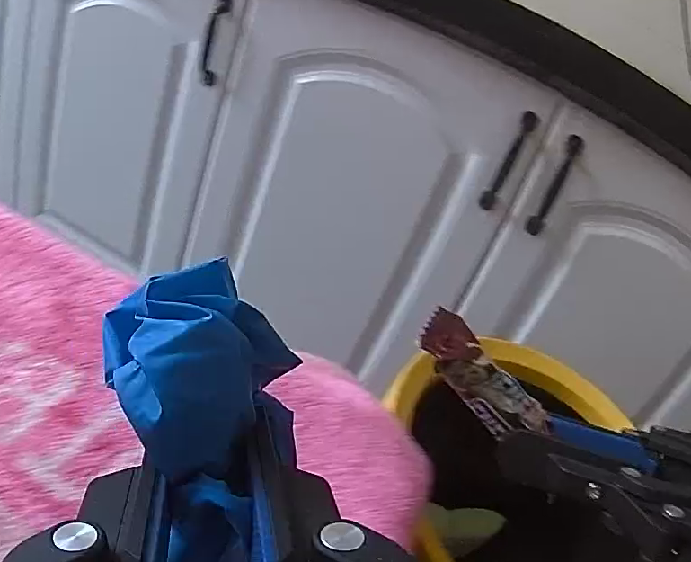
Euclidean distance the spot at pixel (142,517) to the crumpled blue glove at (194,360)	0.03m
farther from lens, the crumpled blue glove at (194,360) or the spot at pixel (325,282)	The spot at pixel (325,282)
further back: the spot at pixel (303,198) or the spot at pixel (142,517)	The spot at pixel (303,198)
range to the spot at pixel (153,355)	0.09m
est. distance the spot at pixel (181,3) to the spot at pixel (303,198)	0.31m
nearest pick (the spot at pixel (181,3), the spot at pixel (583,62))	The spot at pixel (583,62)
